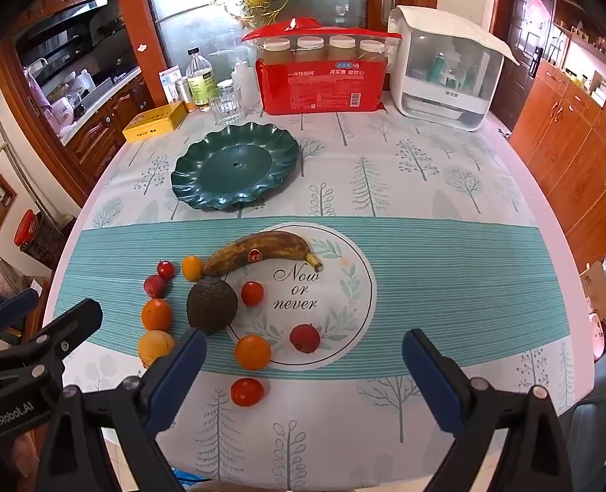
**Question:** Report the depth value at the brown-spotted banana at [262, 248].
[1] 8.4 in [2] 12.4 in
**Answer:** [2] 12.4 in

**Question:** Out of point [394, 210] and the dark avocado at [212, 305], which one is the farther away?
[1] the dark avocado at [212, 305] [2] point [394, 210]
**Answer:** [2] point [394, 210]

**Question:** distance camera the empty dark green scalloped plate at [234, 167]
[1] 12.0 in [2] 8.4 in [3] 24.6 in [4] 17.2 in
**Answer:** [4] 17.2 in

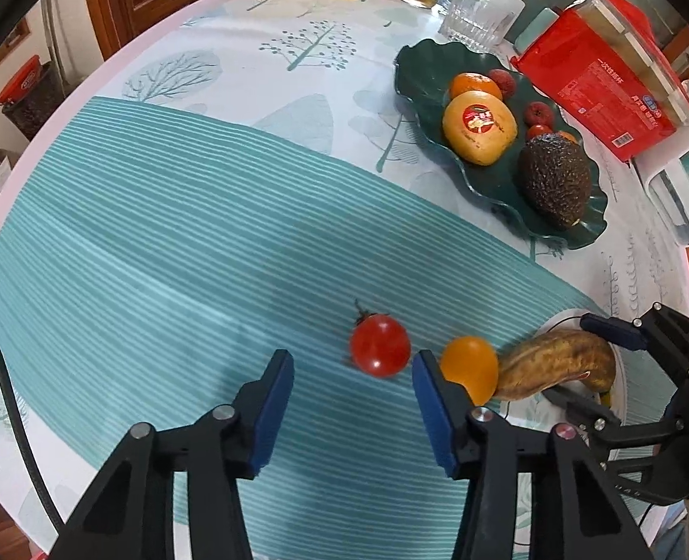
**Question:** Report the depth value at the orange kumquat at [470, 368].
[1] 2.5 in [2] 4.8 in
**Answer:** [2] 4.8 in

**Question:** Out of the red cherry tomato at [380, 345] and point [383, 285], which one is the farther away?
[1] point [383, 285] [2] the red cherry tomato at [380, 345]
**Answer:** [1] point [383, 285]

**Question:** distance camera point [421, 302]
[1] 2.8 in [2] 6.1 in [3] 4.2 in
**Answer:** [2] 6.1 in

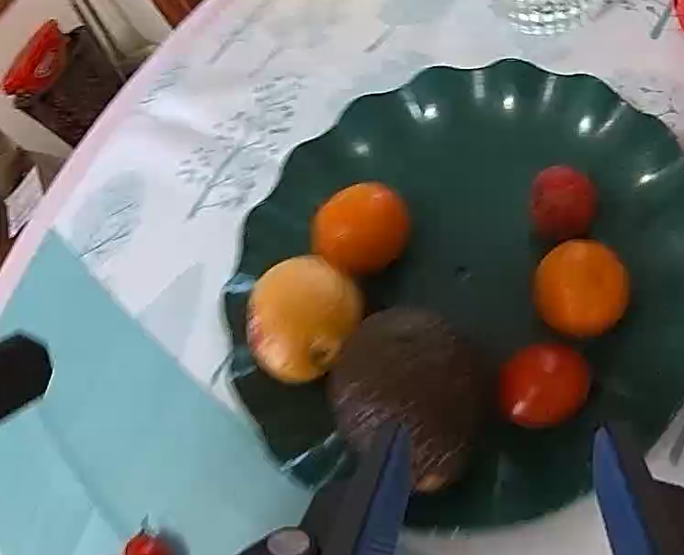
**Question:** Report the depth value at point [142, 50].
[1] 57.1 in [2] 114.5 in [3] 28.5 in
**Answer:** [1] 57.1 in

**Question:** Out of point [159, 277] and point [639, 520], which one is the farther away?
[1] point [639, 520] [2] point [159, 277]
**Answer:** [2] point [159, 277]

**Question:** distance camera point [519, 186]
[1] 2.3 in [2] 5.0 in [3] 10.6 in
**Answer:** [3] 10.6 in

